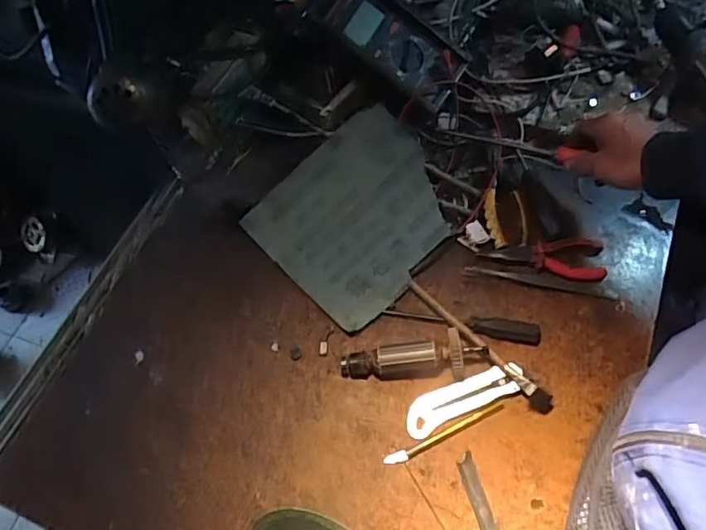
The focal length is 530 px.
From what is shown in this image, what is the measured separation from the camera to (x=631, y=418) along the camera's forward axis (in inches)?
11.83

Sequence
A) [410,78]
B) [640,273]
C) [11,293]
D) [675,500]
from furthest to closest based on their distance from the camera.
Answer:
[11,293]
[410,78]
[640,273]
[675,500]

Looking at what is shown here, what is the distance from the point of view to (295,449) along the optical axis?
21.01 inches

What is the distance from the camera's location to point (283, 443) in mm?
536

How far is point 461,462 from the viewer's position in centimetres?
51.9

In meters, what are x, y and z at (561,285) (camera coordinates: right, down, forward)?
(0.237, 0.023, 0.601)

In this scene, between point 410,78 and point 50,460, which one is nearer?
point 50,460

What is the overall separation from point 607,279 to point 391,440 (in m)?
0.307

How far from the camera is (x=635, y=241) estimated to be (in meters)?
0.626

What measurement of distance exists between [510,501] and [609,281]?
268 millimetres

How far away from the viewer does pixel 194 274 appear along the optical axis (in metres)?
0.651

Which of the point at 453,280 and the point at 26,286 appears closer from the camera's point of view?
the point at 453,280

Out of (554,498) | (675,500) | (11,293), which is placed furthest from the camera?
(11,293)

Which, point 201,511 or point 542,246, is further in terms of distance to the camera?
point 542,246

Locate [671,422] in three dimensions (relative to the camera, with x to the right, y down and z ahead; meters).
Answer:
(0.165, 0.082, 0.273)

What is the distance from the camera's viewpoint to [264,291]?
61.4 centimetres

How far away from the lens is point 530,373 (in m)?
0.560

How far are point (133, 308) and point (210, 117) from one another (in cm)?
24.0

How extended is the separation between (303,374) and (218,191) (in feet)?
0.914

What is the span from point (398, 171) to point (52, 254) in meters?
1.281

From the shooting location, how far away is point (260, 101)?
617mm

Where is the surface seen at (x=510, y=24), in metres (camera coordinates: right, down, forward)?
(0.221, -0.337, 0.739)

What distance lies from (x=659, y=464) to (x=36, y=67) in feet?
3.044
